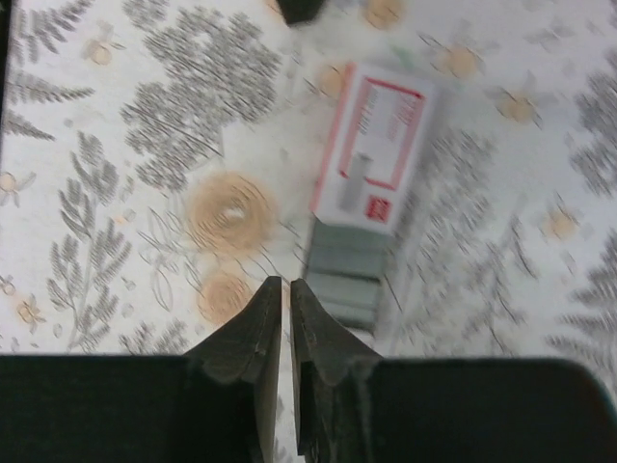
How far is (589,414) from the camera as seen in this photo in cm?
3.2

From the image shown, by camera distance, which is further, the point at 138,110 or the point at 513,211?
the point at 513,211

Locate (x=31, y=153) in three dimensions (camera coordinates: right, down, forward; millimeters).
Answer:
(-127, -35, 183)

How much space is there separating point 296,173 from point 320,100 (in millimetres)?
34

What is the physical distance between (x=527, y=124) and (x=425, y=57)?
5.9cm

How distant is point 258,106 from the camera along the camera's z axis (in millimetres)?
188

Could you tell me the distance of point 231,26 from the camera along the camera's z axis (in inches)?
7.13

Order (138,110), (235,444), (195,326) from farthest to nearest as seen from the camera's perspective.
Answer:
(195,326), (138,110), (235,444)

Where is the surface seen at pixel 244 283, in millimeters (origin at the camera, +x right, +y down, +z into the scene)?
(-32, 25, 203)

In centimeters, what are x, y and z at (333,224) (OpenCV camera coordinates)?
(1.1, -0.3, 19.0)

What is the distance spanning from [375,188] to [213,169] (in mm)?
74

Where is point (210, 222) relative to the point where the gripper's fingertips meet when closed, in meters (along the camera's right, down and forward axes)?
(-0.038, -0.024, 0.047)

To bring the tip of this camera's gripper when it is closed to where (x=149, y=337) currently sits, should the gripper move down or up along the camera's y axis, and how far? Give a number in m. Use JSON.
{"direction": "down", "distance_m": 0.033}

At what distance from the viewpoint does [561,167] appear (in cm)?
20.6

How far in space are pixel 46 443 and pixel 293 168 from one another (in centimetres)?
17.3

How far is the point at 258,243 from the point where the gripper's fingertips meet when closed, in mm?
55

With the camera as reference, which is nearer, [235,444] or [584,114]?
[235,444]

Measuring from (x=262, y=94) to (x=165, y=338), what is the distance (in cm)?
12.7

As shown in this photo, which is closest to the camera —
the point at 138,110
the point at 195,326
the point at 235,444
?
the point at 235,444

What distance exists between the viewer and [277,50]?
7.26 inches

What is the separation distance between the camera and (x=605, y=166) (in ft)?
0.682

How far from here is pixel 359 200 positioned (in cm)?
18.8

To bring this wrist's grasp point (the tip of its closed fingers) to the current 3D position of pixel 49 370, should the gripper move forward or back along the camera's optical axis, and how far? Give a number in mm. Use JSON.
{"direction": "back", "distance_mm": 117}

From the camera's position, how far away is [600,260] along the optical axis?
0.217m

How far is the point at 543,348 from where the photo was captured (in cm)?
22.4

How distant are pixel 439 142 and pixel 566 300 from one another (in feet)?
0.353

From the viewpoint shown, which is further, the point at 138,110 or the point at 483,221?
the point at 483,221
